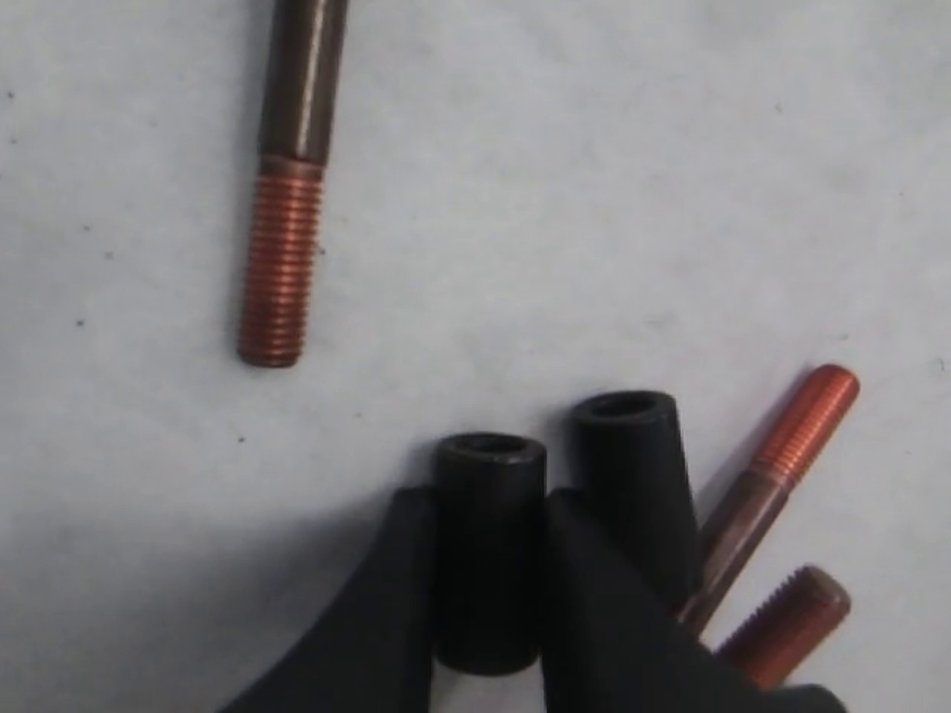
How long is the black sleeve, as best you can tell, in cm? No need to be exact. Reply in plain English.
Measured end to end, the black sleeve is approximately 4 centimeters.

